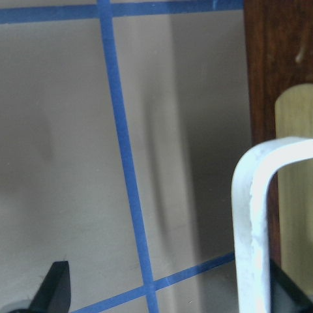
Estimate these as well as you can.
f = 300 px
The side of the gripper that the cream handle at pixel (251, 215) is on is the right.
